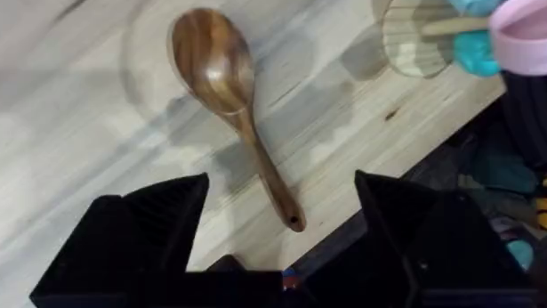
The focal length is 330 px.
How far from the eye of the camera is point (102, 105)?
29.7 cm

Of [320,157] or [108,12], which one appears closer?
[108,12]

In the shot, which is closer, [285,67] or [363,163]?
[285,67]

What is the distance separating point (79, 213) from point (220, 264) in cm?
15.3

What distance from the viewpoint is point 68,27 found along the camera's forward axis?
0.275 m

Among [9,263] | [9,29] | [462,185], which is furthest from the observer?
[462,185]

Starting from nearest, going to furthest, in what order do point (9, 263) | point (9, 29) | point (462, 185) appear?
point (9, 29)
point (9, 263)
point (462, 185)

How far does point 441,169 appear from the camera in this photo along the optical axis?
1746mm

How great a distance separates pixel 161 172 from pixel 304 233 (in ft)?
0.595

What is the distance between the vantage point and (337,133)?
36.9 cm

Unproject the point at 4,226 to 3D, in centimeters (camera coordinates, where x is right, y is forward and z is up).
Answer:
(-24.7, 30.2, -6.7)

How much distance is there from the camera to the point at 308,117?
0.354 metres

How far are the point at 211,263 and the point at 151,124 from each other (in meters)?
0.169

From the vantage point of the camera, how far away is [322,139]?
366 mm

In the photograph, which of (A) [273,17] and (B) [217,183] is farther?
(B) [217,183]

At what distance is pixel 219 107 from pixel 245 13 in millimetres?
94

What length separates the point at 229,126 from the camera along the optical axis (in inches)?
13.11

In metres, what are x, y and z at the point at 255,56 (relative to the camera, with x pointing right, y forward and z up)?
(-0.018, 0.322, 0.097)

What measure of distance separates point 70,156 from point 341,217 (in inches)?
11.73

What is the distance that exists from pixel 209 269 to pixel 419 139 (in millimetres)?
298

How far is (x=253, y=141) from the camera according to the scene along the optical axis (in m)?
0.330

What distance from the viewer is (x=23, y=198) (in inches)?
11.79

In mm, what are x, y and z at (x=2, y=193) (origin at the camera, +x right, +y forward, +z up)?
(-243, 294, -36)
